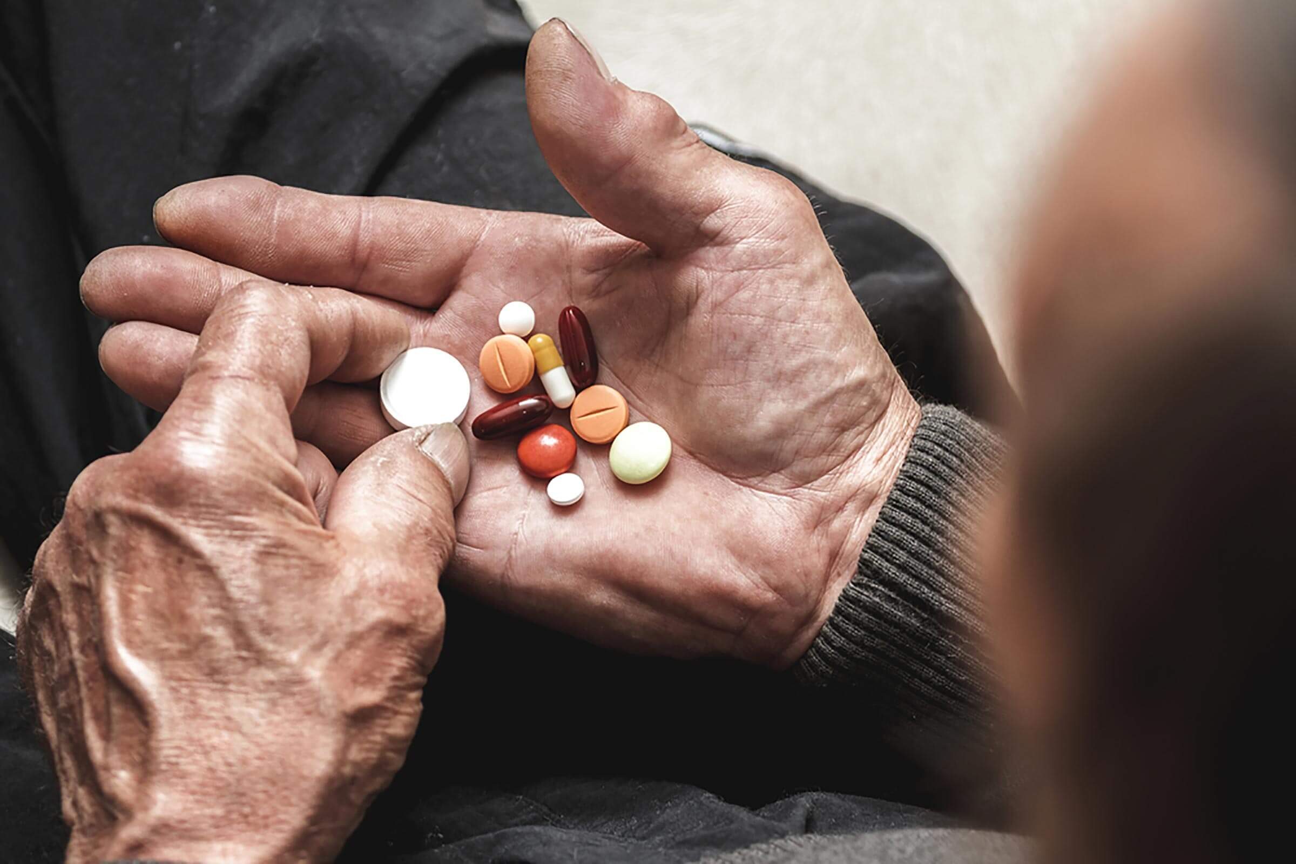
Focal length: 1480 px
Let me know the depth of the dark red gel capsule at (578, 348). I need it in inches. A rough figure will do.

Roughly 14 in.

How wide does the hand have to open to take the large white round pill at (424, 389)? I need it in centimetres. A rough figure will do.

It measures about 2 cm.

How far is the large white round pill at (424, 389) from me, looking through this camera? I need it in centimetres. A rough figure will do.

Approximately 35 cm.

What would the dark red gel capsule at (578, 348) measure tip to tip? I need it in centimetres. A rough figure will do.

2 cm, roughly.

